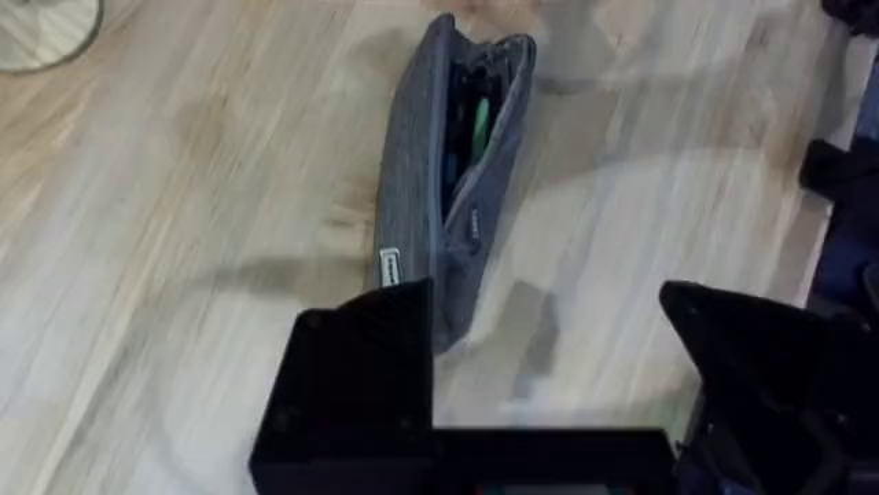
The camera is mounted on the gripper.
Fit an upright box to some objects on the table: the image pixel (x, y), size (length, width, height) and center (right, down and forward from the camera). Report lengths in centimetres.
gray pencil case: [453, 136]; [21.9, 8.9, 8.5]; [0.4, -4.4, 34.7] cm

